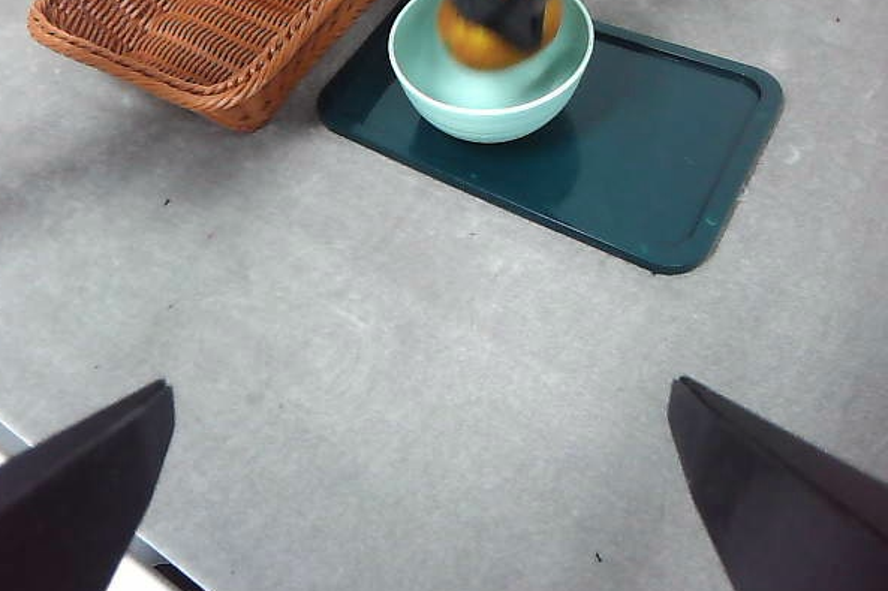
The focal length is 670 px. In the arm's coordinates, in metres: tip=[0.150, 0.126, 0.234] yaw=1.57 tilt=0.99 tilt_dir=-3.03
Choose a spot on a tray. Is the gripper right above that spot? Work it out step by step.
Tray: at (637, 172)
Where the gripper would land: (501, 584)
Gap right in the picture ≈ 0.095 m
Gap up in the picture ≈ 0.215 m
Picture right, in the arm's axes = (cos(yaw), sin(yaw)) = (cos(1.57), sin(1.57)) = (0.001, 1.000)
Picture up, in the arm's axes = (-sin(yaw), cos(yaw)) = (-1.000, 0.001)
Move = gap right × picture right + gap up × picture up = 0.095 × (0.001, 1.000) + 0.215 × (-1.000, 0.001) = (-0.215, 0.095) m
Target = tip + move = (0.150, 0.126) + (-0.215, 0.095) = (-0.065, 0.221) m
Length of the move = √((-0.215)² + 0.095²) = 0.235 m
Lined up (within 0.02 m)? 0.235 ≥ 0.02, so no
